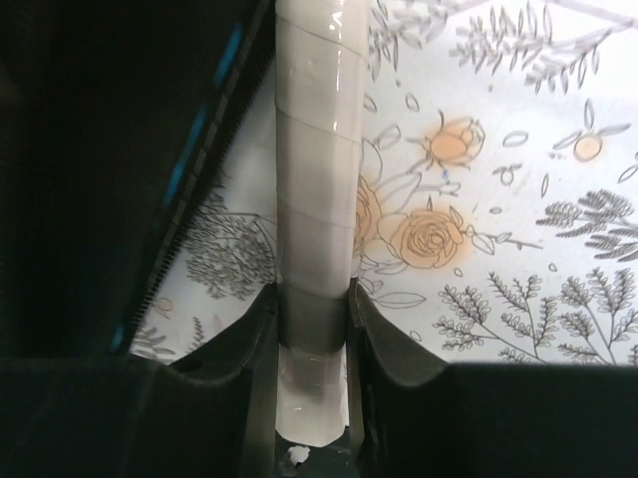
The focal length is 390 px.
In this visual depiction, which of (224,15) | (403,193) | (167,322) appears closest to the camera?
(224,15)

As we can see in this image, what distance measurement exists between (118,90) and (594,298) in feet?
0.653

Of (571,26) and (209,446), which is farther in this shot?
(571,26)

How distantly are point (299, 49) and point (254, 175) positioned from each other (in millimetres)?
66

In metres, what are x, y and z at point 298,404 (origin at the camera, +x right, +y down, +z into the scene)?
(-0.008, 0.059, 0.142)

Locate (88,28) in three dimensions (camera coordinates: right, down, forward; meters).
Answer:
(-0.072, -0.067, 0.120)

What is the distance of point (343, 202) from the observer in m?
0.115

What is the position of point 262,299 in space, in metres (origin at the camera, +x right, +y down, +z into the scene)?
(-0.018, 0.018, 0.124)

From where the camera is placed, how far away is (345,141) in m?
0.109

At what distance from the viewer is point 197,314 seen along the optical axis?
187mm

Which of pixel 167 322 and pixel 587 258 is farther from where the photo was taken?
pixel 167 322

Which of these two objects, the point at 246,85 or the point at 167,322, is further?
the point at 167,322

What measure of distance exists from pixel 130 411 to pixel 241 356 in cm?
4.8

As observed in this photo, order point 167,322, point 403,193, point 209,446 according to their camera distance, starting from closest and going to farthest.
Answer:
point 209,446
point 403,193
point 167,322

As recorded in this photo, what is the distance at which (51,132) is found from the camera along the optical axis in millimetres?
131

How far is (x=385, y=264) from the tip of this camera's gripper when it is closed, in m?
0.035

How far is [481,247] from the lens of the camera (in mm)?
158

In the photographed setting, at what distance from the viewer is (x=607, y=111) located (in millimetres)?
133

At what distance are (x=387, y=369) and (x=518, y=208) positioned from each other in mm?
111

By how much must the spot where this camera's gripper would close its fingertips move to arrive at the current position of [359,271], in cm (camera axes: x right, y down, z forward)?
(1.9, -0.7, 2.0)

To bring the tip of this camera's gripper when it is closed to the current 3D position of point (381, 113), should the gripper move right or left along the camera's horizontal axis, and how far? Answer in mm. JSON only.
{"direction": "right", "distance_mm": 24}

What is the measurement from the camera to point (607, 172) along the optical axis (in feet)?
0.464

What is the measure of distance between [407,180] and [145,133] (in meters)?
0.096

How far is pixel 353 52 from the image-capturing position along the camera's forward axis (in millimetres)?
101

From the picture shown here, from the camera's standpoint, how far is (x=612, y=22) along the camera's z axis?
0.123 metres

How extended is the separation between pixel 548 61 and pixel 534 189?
44mm

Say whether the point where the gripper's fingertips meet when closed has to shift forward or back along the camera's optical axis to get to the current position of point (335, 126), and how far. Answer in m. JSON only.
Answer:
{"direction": "back", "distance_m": 0.043}
